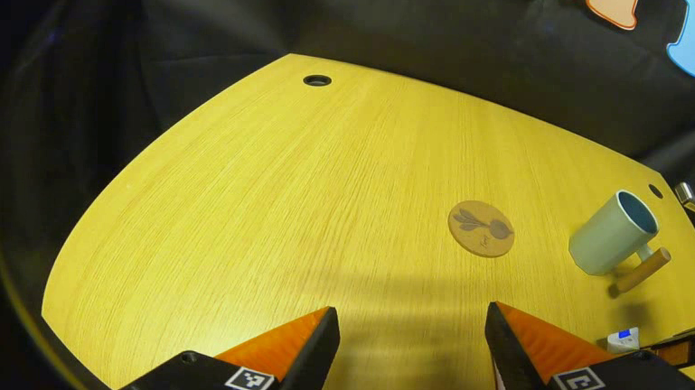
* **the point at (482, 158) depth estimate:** 35.7 centimeters
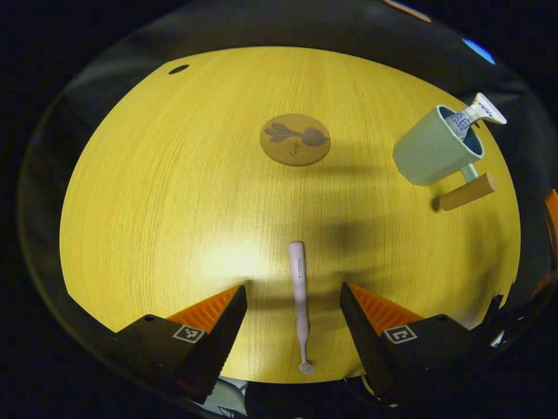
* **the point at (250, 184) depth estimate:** 17.1 centimeters
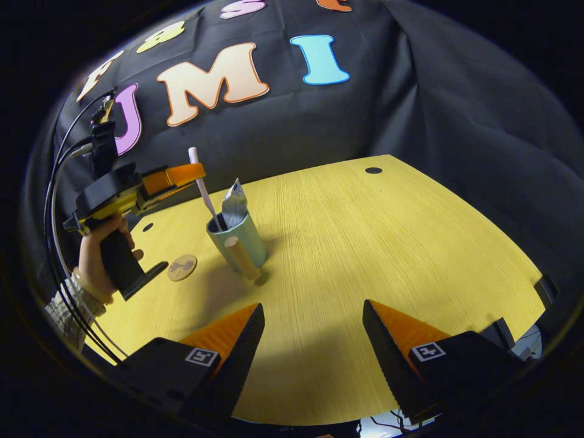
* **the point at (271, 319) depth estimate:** 23.8 centimeters
